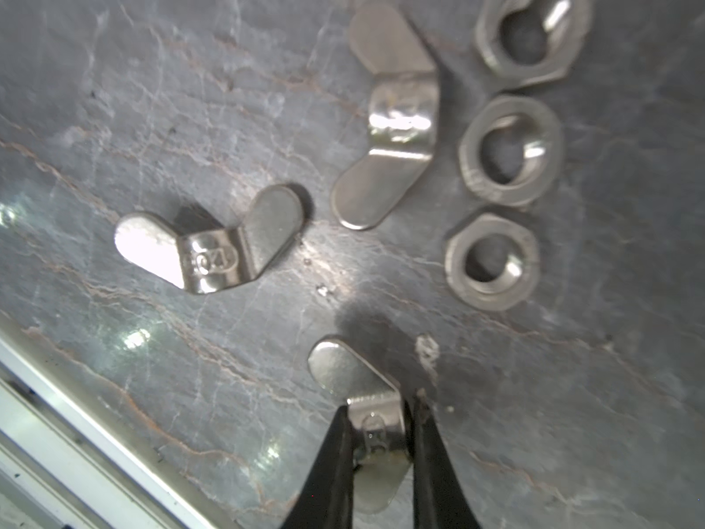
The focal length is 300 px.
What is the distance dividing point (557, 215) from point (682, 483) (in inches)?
3.74

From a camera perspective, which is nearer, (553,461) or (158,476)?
(553,461)

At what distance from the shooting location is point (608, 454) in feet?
0.305

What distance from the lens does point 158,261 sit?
0.313 feet

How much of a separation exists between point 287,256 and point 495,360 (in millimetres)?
75

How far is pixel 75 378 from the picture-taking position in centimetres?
13.6

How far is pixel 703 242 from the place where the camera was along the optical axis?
0.073 metres

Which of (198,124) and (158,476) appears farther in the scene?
(158,476)

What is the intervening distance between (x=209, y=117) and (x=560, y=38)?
99mm

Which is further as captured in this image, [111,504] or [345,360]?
[111,504]

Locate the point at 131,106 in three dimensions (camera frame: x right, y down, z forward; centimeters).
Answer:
(-7.1, -4.8, 10.3)

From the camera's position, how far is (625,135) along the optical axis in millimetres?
72

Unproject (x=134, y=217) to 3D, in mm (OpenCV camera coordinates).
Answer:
(-64, -13, 95)

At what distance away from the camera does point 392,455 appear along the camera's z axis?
9.0cm

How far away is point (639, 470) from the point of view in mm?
92

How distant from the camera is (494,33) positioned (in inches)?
2.59

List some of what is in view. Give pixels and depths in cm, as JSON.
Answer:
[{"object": "grey tabletop", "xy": [131, 115], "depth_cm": 10.3}]

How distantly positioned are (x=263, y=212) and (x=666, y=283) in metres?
0.119
